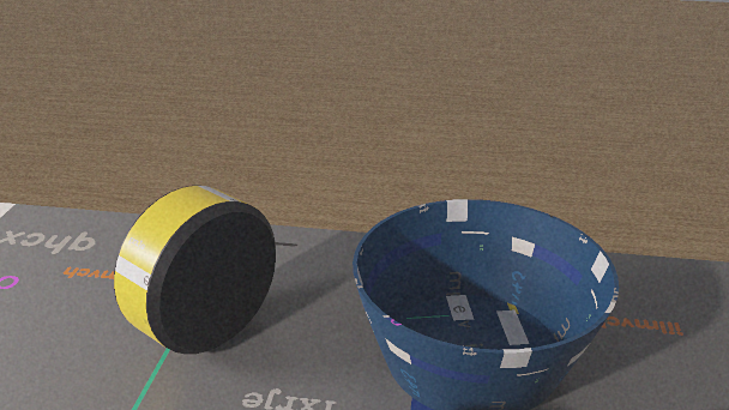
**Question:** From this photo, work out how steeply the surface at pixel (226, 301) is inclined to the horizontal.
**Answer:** 90°

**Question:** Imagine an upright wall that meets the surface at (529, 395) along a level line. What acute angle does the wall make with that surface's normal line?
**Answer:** 72°

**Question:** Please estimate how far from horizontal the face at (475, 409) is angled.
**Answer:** 72°

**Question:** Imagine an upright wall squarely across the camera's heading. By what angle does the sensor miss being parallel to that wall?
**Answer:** 30°

